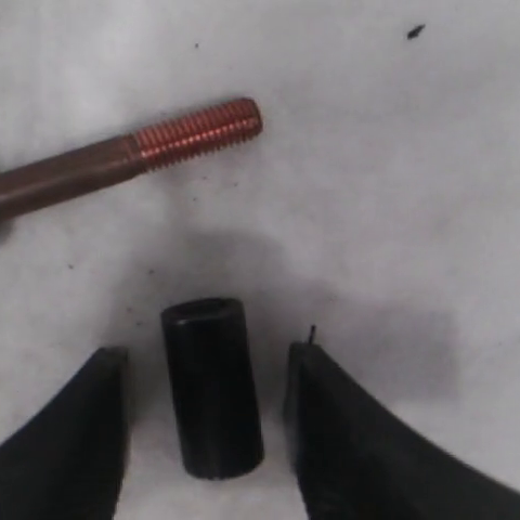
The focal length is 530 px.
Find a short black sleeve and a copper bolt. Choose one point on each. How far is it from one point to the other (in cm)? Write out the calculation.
Short black sleeve: pixel (213, 390), depth: about 11.1 cm
Copper bolt: pixel (73, 179), depth: about 11.4 cm
Difference in the image plane: about 5.4 cm
Depth difference = 11.4 - 11.1 = 0.3 cm
Straight-line distance = sqrt(difference in the image plane^2 + depth difference^2) = sqrt(5.4^2 + 0.3^2) = 5.4 cm
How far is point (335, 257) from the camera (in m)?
0.126
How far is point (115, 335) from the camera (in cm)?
12.6
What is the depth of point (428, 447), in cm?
7.6
